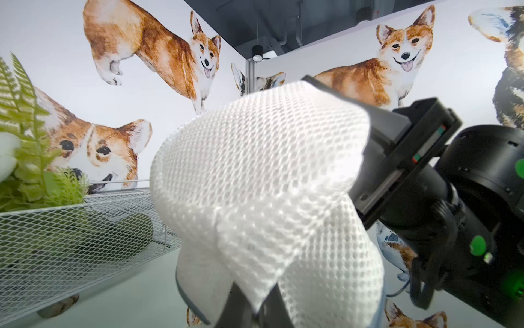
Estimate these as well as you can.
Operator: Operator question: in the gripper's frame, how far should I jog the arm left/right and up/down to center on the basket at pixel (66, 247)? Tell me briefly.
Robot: Shift 22.7 cm to the left and 9.8 cm down.
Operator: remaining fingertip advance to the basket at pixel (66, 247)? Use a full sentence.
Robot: Ignoring sideways offset, the basket is ahead of the fingertips along the gripper's axis by 8.9 cm.
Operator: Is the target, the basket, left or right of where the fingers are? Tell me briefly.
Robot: The basket lies to the gripper's left.
